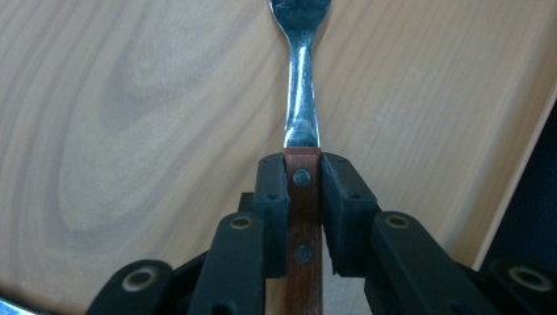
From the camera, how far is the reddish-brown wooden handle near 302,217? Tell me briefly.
0.090m.
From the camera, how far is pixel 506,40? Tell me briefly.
0.123m.
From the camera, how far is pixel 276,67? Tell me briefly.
0.111m.
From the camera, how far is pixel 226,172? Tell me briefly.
0.111m.
